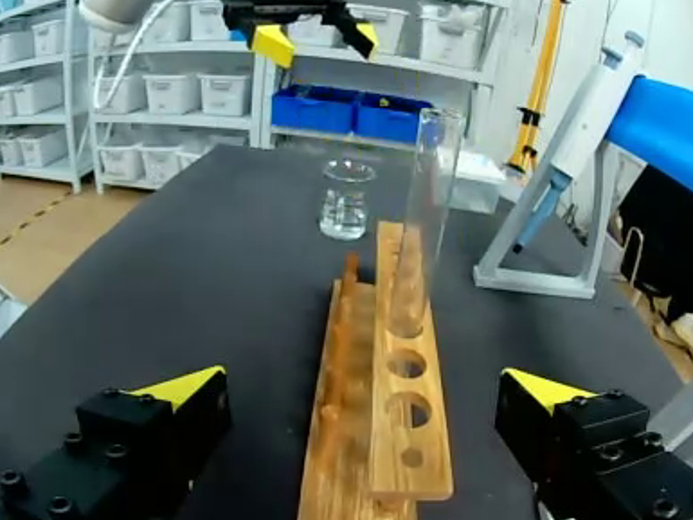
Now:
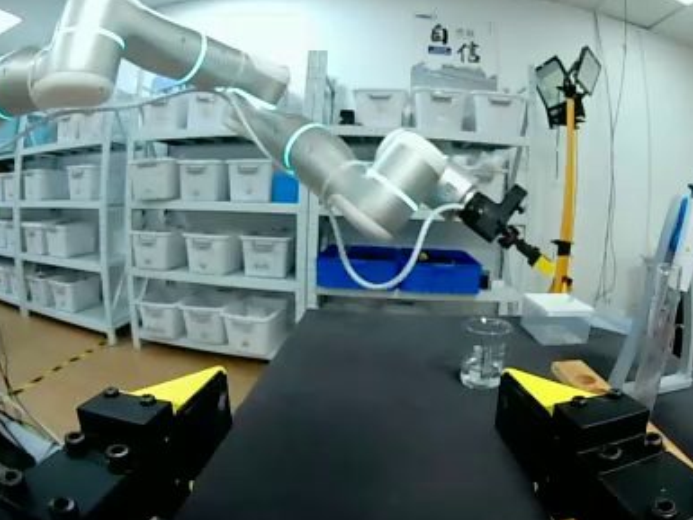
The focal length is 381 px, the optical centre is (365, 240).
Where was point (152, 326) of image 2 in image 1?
[113, 170]
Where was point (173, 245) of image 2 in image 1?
[134, 88]
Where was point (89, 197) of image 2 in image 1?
[54, 51]
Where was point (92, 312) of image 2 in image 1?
[59, 163]
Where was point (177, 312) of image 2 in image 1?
[136, 154]
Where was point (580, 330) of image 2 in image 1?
[489, 198]
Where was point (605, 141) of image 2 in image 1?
[599, 25]
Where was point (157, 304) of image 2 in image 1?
[118, 148]
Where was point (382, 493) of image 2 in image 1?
[174, 329]
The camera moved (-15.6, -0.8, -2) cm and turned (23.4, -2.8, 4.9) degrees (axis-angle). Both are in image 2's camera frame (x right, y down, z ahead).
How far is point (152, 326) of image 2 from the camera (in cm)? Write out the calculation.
Same point in image 1: (113, 170)
Lens distortion: too large to triangulate
Depth by eye ≈ 206.2 cm
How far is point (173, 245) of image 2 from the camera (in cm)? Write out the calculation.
Same point in image 1: (134, 88)
Lens distortion: too large to triangulate
Depth by eye ≈ 207.3 cm
